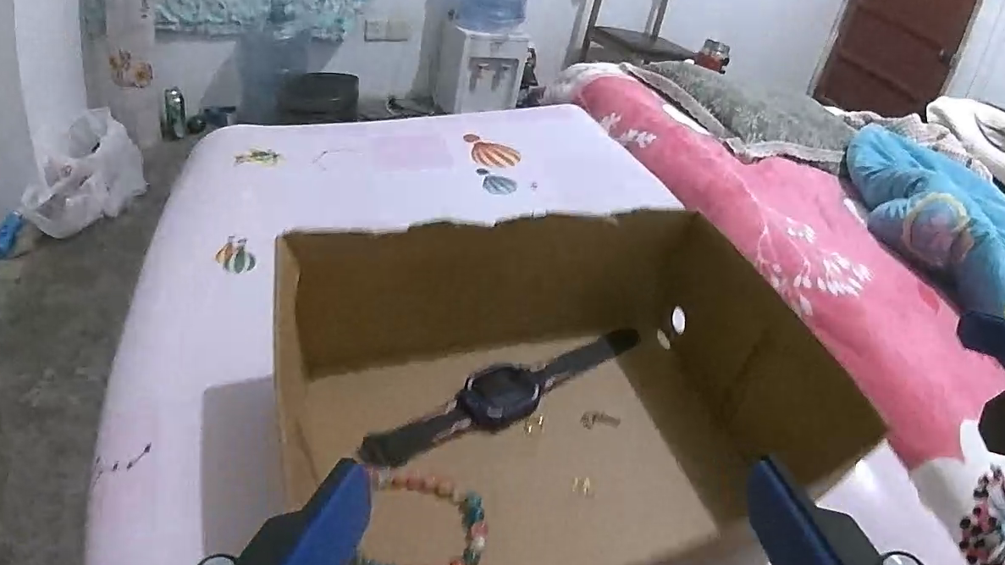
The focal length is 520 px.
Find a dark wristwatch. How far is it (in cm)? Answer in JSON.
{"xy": [497, 396], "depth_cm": 33.5}
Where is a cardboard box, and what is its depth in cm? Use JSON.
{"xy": [384, 324], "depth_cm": 33.0}
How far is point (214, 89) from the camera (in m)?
1.442
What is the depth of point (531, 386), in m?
0.349
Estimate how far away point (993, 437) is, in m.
0.106
